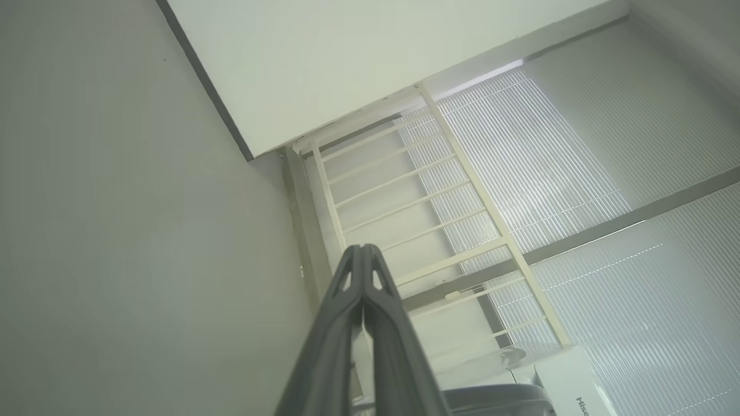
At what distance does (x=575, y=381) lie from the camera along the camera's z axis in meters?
0.435

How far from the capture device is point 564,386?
43.1cm
